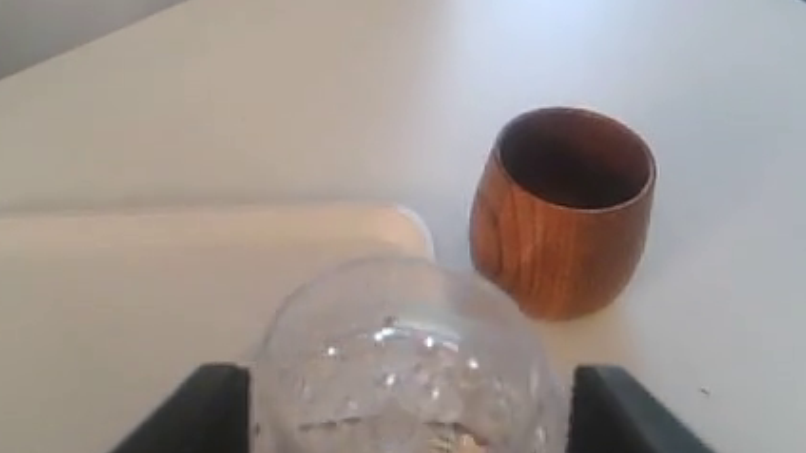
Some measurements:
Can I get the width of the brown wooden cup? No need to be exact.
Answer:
About 7 centimetres
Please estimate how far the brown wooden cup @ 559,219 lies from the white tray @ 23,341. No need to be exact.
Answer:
About 23 centimetres
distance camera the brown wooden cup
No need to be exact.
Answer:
About 36 centimetres
